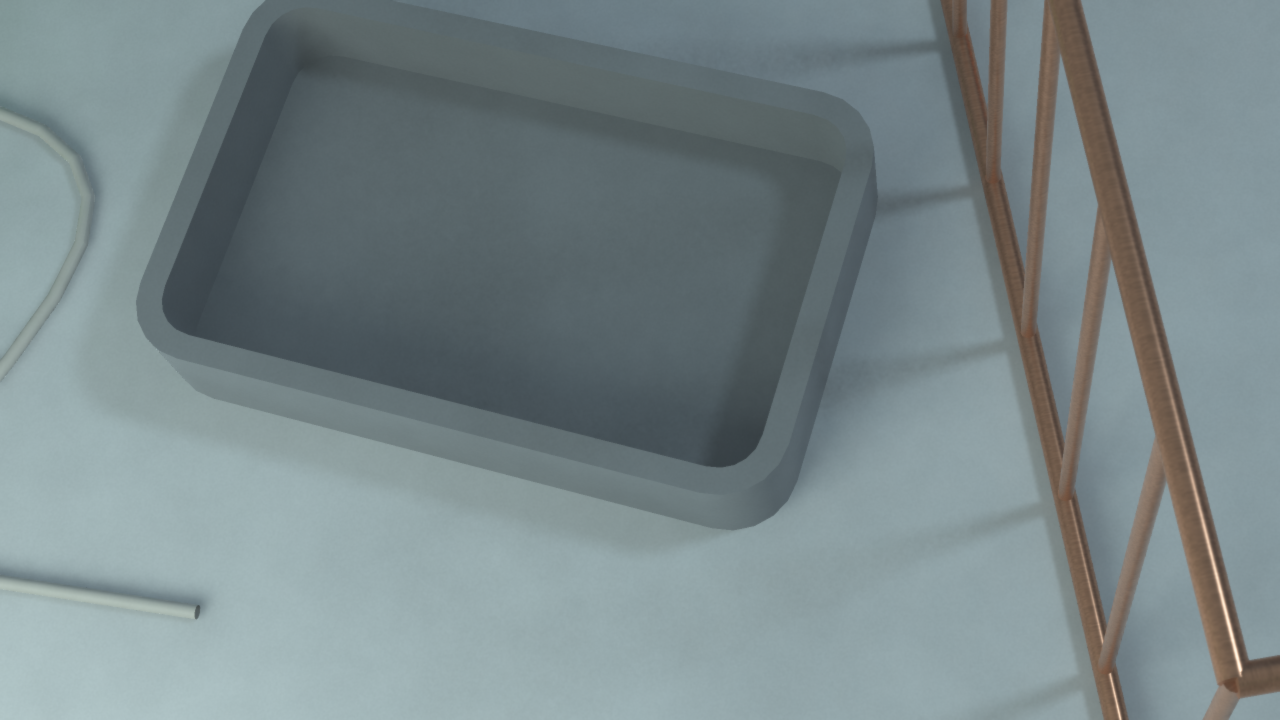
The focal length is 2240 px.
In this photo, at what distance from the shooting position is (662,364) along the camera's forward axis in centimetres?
60.1

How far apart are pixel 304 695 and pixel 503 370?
0.101 metres

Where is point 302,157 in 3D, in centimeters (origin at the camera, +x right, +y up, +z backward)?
(-9.6, 5.8, -63.8)

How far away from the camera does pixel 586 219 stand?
2.032 feet

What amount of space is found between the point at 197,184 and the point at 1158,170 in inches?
10.26

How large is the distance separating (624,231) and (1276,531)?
0.190 metres

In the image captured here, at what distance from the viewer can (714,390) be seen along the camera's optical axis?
59.6cm

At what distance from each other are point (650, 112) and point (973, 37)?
93mm

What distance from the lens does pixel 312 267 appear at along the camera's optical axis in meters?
0.625

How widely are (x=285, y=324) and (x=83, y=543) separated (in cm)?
8.1

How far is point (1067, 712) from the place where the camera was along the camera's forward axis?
557 mm

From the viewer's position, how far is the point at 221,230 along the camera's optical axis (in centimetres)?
62.4

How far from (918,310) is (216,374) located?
0.616 ft

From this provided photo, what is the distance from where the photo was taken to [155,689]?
59.0 cm

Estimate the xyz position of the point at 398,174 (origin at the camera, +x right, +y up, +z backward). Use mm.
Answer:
(-68, 52, -632)

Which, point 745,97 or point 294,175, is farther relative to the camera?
point 294,175

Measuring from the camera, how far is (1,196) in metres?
0.650

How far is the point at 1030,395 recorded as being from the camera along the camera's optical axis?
583 mm

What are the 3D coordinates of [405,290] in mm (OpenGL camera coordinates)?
(-65, 19, -619)
